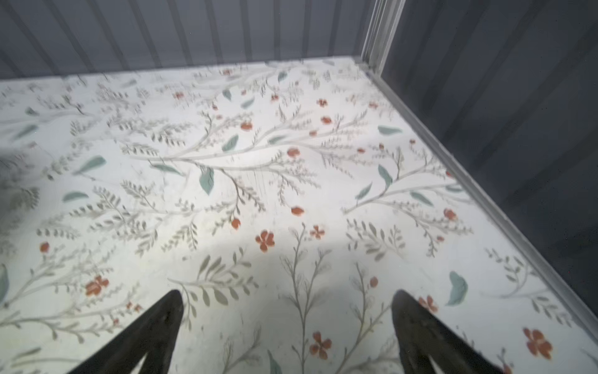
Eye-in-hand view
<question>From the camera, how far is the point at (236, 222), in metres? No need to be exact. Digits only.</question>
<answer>0.19</answer>
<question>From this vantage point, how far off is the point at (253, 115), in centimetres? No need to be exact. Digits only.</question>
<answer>29</answer>
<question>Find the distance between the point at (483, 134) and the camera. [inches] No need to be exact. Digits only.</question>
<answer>10</answer>
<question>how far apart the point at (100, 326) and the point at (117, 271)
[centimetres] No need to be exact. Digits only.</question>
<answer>3</answer>
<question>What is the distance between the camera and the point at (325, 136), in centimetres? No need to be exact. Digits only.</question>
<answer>26</answer>
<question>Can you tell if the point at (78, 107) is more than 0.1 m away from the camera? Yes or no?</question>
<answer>Yes</answer>
